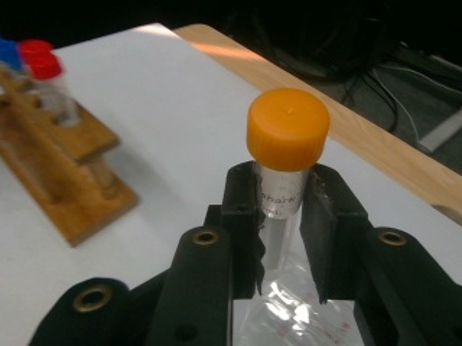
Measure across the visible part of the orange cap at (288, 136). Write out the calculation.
Physical size: about 1.8 cm
Edge pixels: (288, 88), (288, 170)
Size in the image = 170 - 88 = 82 px
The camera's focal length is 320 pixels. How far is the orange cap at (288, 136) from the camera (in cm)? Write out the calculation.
Distance = focal length * physical size / size in the image = 320 * 1.8 / 82 = 7.0 cm
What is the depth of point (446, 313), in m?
0.048
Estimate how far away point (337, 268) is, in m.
0.077
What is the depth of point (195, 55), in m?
0.496
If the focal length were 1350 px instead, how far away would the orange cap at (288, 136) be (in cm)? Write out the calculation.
Distance = focal length * physical size / size in the image = 1350 * 1.8 / 82 = 29.6 cm
